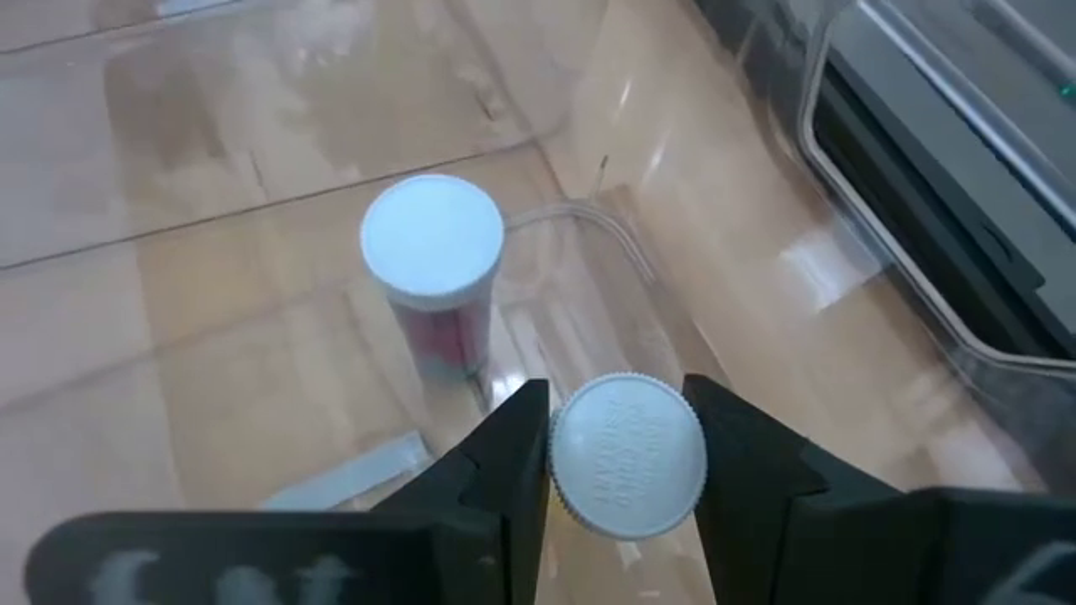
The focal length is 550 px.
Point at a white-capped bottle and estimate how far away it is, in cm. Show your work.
Pixel: (626, 452)
Edges: (628, 373), (628, 540)
Size in the image = 540 − 373 = 167 px
Real size ≈ 2.5 cm
Depth = focal length × real size / size in the image = 550 × 2.5 / 167 = 8.2 cm
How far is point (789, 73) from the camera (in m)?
0.23
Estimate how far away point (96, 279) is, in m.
0.16
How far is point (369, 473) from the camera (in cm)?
14.8
